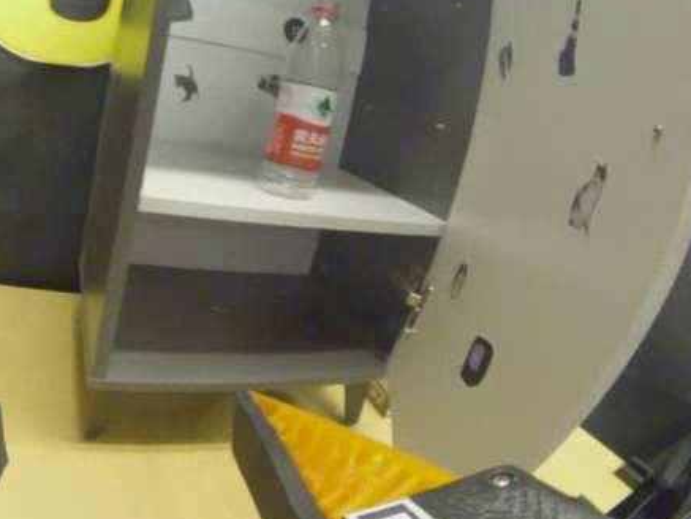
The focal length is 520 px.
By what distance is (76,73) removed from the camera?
59.4 centimetres

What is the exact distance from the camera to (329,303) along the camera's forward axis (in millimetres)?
716

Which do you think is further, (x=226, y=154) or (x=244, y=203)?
(x=226, y=154)

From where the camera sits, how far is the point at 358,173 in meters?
0.70

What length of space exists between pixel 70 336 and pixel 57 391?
0.14 metres

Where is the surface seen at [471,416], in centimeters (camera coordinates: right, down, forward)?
(13.7, 17.1, 46.6)

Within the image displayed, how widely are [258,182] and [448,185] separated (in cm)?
20.8

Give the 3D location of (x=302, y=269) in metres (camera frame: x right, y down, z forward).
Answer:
(-0.066, 0.017, 0.788)

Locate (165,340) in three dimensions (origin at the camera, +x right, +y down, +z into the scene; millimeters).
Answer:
(-183, 102, 509)

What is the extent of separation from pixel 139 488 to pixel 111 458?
2.11 inches

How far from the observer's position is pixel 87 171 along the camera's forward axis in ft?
2.17

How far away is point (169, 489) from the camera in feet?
1.53

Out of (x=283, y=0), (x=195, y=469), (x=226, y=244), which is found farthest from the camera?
(x=226, y=244)

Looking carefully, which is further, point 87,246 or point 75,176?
point 75,176

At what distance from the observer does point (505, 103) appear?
469 mm

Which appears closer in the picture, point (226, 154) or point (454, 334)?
point (454, 334)

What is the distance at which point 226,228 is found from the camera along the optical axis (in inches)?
27.20

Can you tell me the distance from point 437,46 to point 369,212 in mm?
243

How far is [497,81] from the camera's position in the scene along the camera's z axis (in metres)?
0.48

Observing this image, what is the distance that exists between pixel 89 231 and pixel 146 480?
0.34m

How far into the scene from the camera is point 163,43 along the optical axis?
0.31 m

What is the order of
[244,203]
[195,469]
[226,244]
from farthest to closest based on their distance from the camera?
[226,244]
[195,469]
[244,203]

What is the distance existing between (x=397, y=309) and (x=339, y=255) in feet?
0.52
